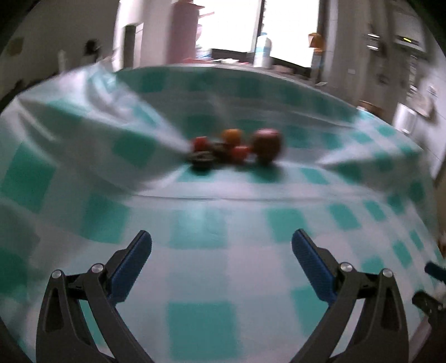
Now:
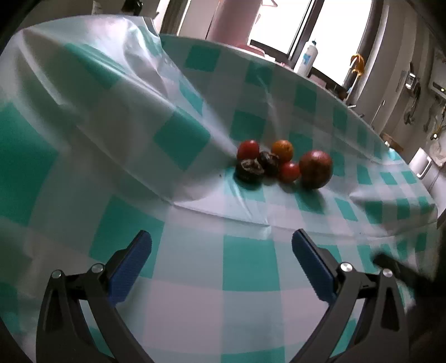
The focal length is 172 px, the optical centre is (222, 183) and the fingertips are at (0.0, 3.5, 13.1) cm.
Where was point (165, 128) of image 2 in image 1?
[122, 143]
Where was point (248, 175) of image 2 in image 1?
[201, 163]
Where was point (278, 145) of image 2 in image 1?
[225, 134]
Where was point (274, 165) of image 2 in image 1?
[224, 151]
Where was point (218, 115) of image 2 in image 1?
[172, 123]
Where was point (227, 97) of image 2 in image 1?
[177, 107]
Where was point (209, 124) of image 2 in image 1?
[160, 133]
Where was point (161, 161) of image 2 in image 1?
[122, 165]
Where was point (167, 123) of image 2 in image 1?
[124, 139]
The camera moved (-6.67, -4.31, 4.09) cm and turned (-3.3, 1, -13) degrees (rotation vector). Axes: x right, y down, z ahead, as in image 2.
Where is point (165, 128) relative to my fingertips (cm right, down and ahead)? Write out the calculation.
Match in image 1: (122, 143)
Lens distortion: too large to triangulate
Depth by eye ≈ 14.2 cm
Right of the camera ≈ -5.1 cm
Down from the camera ≈ -4.9 cm
Offset = (right, down, depth) - fingertips = (-5.1, -4.9, 14.2) - (0.0, 3.5, 13.1) = (-5.1, -8.4, 1.1) cm
Between the fingers? no
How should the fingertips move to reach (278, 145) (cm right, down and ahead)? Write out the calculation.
Match in image 1: (225, 134)
Lens distortion: small
Corrected for the turn = (225, 134) rotated by (3.3, -1, 13) degrees = (234, 125)
Disparity in x = 234 - 278 = -44 px
Pixels from centre = 234 - 222 = 12 px
Depth = (focal length × move right - pixels from centre × move ahead) / disparity = (172 × (-6.67) - 12 × 4.09) / (-44) = (-1147.24 - 49.08) / (-44) = -1196.32 / (-44) = 27.2 cm
Right of the camera ≈ 9.4 cm
Down from the camera ≈ -6.4 cm
Offset = (right, down, depth) - fingertips = (9.4, -6.4, 27.2) - (0.0, 3.5, 13.1) = (9.4, -9.9, 14.1) cm
Between the fingers? no
